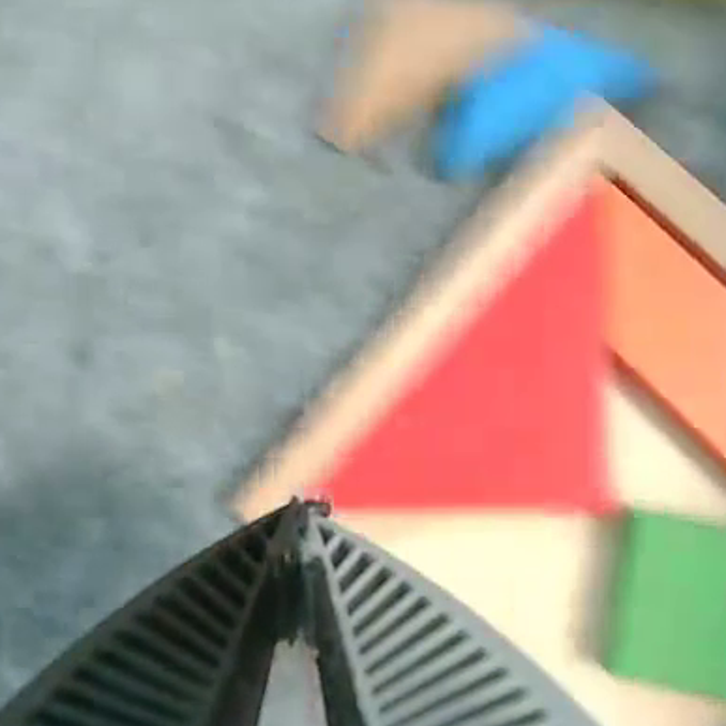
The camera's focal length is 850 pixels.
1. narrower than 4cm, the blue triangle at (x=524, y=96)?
yes
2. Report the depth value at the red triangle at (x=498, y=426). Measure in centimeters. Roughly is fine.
19cm
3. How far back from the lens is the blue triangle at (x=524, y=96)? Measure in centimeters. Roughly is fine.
19cm
